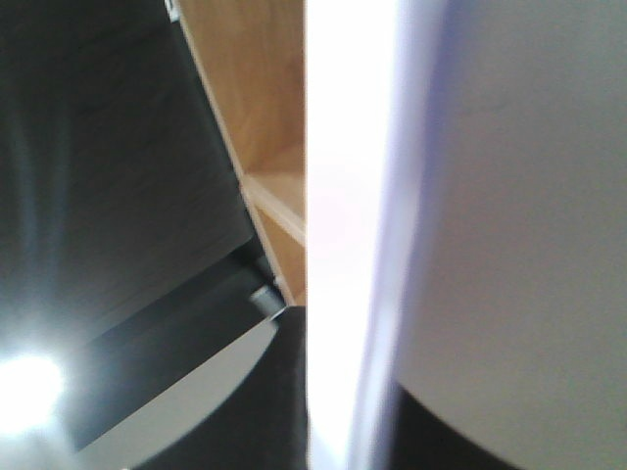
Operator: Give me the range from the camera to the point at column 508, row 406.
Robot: ~0.287 metres
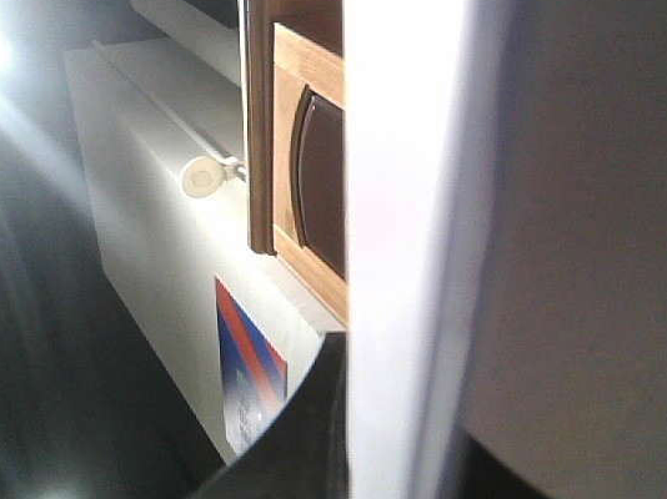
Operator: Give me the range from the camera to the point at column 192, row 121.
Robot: ~1.766 metres
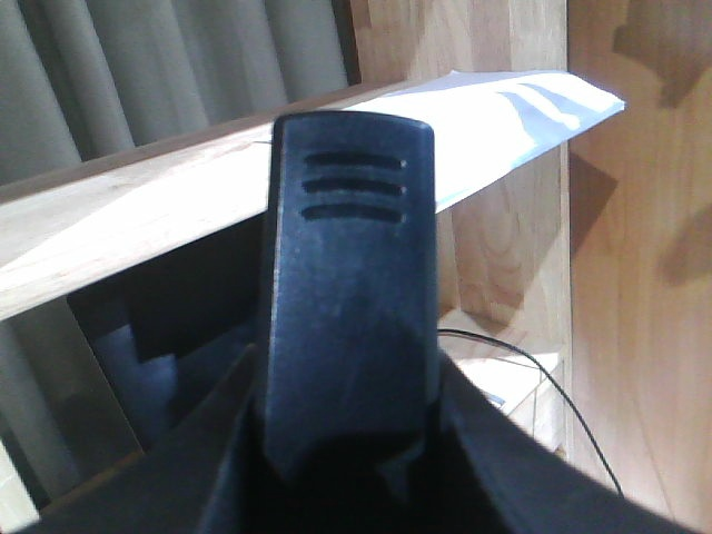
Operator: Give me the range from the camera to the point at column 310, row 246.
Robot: ~0.096 metres
